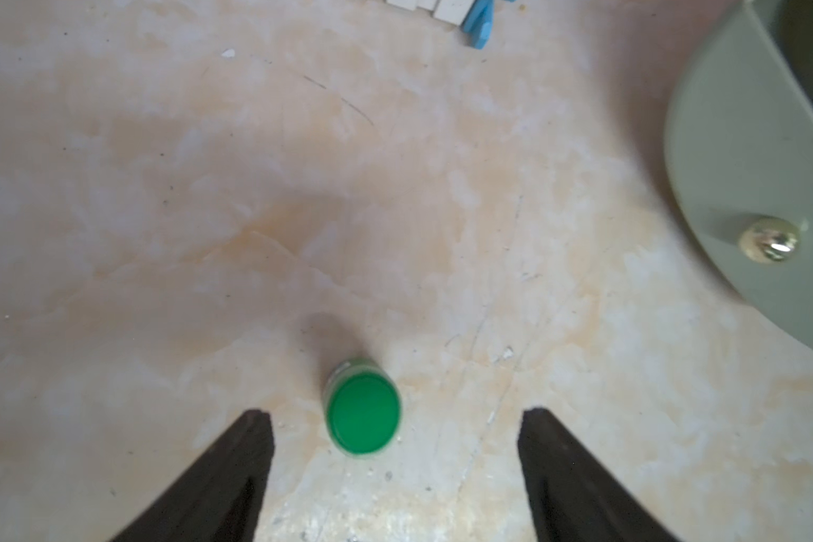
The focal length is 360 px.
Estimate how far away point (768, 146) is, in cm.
17.5
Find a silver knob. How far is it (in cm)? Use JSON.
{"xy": [769, 241], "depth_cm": 18.6}
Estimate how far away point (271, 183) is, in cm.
19.2
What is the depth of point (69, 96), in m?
0.176
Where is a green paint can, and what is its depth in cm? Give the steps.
Position in the image: (361, 393)
Edges: (325, 411), (400, 401)
Span in the image = √((400 − 325)² + (411 − 401)²) = 76 px
Real span ≈ 3.2 cm
Depth = focal length × real span ÷ span in the image = 360 × 3.2 ÷ 76 = 15.2 cm
